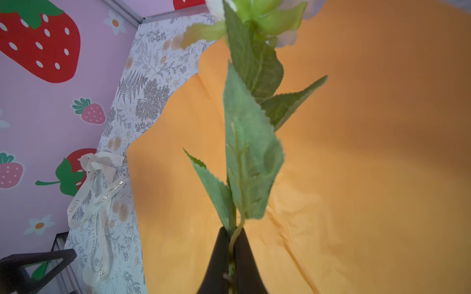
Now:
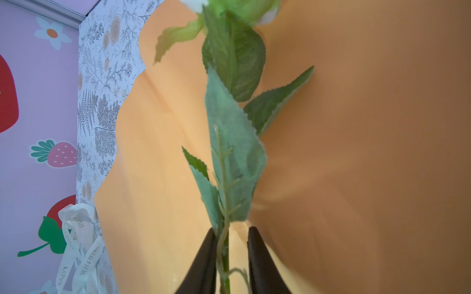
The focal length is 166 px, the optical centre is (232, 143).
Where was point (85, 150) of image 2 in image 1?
[121, 113]
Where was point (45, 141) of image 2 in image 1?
[85, 99]
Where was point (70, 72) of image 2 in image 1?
[119, 53]
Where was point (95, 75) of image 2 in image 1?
[148, 63]
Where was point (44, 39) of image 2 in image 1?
[109, 26]
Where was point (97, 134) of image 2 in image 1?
[140, 103]
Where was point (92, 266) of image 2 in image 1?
[107, 199]
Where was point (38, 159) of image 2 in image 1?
[76, 111]
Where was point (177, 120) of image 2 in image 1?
[215, 104]
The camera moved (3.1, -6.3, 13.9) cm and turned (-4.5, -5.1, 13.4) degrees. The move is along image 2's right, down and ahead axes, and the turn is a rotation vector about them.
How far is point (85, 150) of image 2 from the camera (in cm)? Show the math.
Same point in image 1: (121, 113)
Lens distortion: small
Without the rotation = (121, 113) rotated by (4.5, 5.1, -13.4) degrees = (135, 125)
Disparity in x = 135 - 85 = 50 px
Pixels from centre = 135 - 232 = -97 px
Depth = (focal length * move right - pixels from centre * move ahead) / disparity = (166 * 3.1 - (-97) * 13.9) / 50 = (514.6 - (-1348.3)) / 50 = 1862.9 / 50 = 37.3 cm
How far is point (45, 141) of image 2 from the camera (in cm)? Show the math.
Same point in image 1: (85, 99)
Lens distortion: small
Without the rotation = (85, 99) rotated by (4.5, 5.1, -13.4) degrees = (100, 121)
Disparity in x = 100 - 45 = 55 px
Pixels from centre = 100 - 232 = -132 px
Depth = (focal length * move right - pixels from centre * move ahead) / disparity = (166 * 3.1 - (-132) * 13.9) / 55 = (514.6 - (-1834.8)) / 55 = 2349.4 / 55 = 42.7 cm
